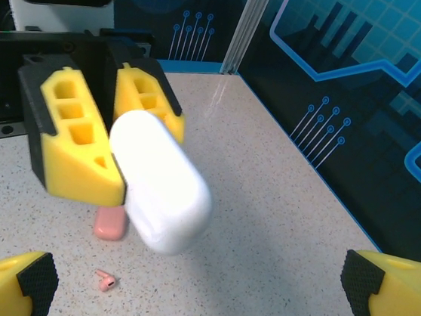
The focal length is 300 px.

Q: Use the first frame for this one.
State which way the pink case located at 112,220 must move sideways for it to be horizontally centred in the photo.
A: right
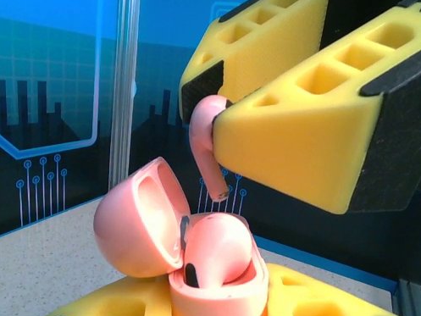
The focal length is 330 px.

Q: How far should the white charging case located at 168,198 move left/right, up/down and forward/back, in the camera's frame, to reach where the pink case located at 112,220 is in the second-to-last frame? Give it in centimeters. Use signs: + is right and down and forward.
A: (-11.1, 7.9, 32.4)
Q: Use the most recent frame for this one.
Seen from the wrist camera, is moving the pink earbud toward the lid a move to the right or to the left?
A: left
